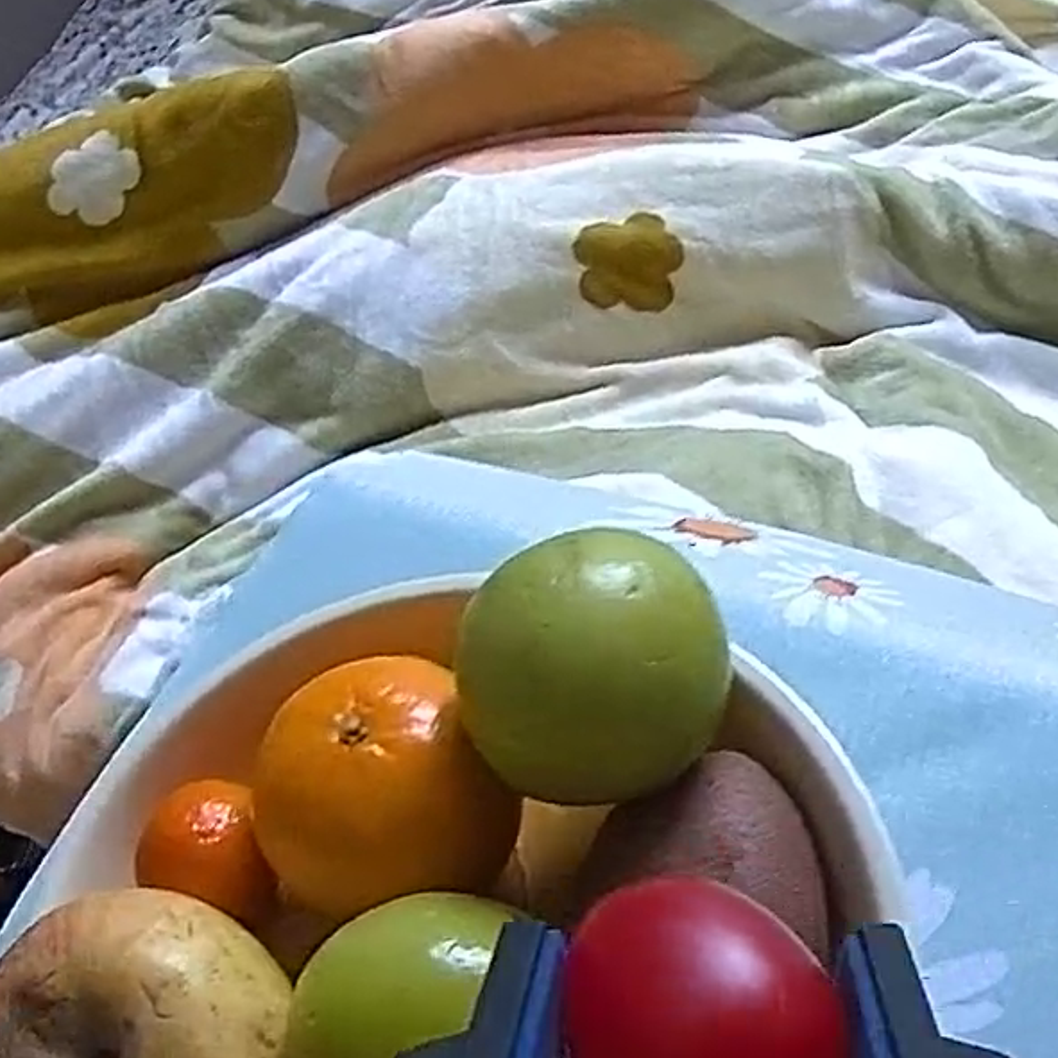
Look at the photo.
Query: A list sorted from nearest to farthest from the camera puts the red fruit at (704, 1032) before the green fruit at (595, 645). Is that order wrong or correct?
Result: correct
Query: Say someone nudges the red fruit at (704, 1032) straight toward the middle of the picture. Would it slide right or left?
Result: left
Query: To blur out the red fruit at (704, 1032) for privacy, which half of the image can stay sharp, right or left?
Result: left
Query: Turn the image upside down: which of the red fruit at (704, 1032) or the green fruit at (595, 645) would now appear lower?
Result: the green fruit
